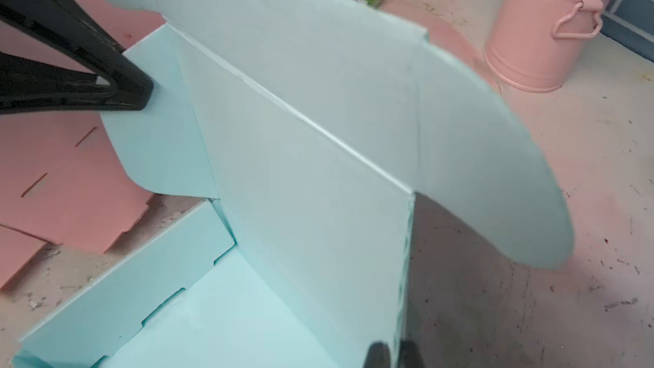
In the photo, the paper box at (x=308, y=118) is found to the left of the gripper.
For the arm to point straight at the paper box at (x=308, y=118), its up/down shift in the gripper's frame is 3.8 centimeters up.
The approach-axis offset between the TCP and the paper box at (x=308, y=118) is 4.6 centimeters.
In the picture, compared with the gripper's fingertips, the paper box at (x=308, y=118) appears higher.
